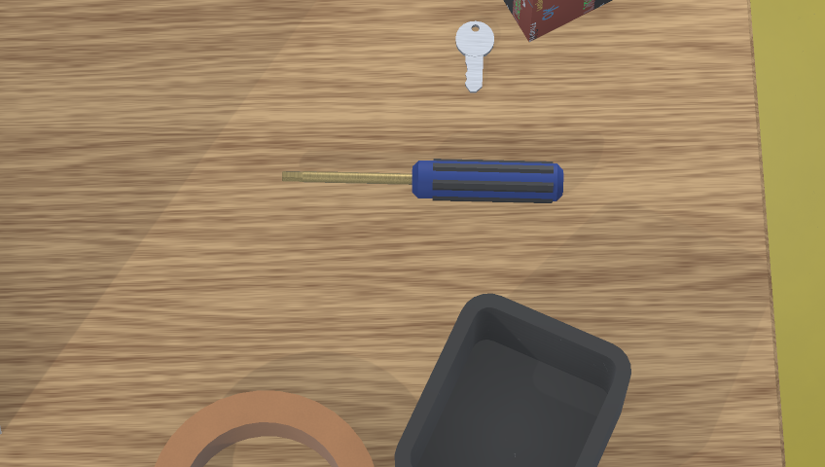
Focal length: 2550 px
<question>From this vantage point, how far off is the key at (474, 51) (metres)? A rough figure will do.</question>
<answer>1.3 metres</answer>
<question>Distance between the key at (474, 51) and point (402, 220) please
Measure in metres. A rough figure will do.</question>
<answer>0.1 metres</answer>
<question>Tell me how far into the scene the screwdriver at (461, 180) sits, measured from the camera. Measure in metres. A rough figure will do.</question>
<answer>1.2 metres</answer>
